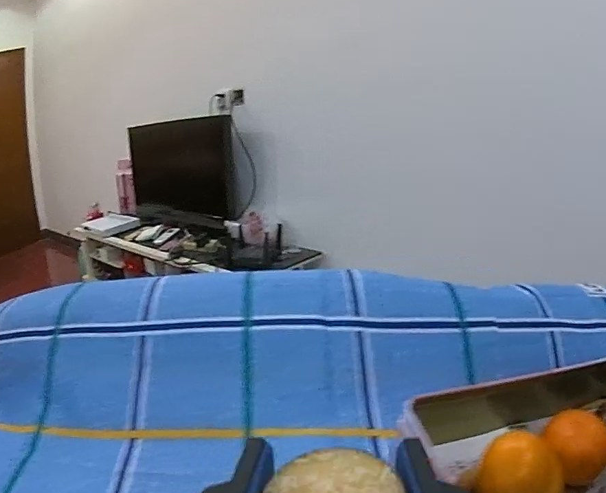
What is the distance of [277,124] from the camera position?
165.1 centimetres

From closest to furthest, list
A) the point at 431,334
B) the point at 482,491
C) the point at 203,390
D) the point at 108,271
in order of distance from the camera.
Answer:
1. the point at 482,491
2. the point at 203,390
3. the point at 431,334
4. the point at 108,271

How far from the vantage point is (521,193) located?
3.667 feet

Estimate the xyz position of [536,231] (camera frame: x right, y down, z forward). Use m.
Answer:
(0.681, -0.075, 1.109)

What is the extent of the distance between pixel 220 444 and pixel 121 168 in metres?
2.369

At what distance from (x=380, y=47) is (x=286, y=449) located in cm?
136.7

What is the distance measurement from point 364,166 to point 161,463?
133.1 cm

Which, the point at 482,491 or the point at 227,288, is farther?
the point at 227,288

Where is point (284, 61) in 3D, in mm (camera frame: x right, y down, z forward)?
(-81, -742, 1560)

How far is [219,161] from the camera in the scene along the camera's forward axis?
1.707m

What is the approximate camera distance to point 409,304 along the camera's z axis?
30.3cm

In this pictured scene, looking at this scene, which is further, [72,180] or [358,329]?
[72,180]

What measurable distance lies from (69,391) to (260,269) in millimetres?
1190

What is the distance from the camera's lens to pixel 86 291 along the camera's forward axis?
0.323 m

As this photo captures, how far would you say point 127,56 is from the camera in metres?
2.251

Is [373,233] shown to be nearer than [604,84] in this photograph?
No

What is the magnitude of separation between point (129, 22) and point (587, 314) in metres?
2.724

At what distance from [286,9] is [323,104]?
455 mm

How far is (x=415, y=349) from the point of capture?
28.2 centimetres

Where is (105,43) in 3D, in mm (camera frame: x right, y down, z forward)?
(-1316, -1442, 2394)

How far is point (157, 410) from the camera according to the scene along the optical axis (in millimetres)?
253

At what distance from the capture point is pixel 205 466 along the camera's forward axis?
0.217m

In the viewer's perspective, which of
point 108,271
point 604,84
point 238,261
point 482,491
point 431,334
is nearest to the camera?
point 482,491
